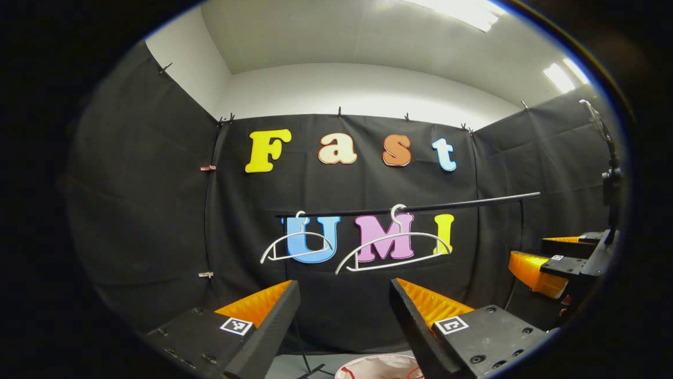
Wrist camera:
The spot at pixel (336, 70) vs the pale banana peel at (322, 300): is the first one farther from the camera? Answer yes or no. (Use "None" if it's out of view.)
None
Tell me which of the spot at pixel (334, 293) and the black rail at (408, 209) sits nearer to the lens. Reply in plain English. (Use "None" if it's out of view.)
Weighing the spot at pixel (334, 293) against the black rail at (408, 209) for camera distance, the nearer is the black rail at (408, 209).
